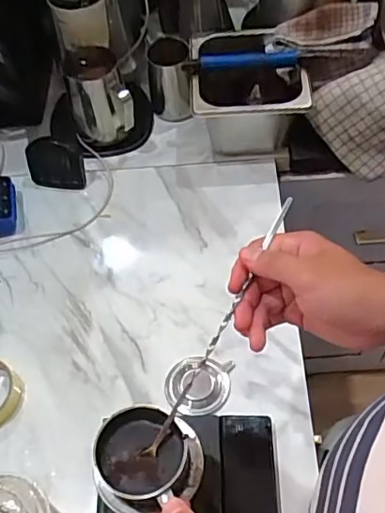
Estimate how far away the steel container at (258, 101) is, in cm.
77.5
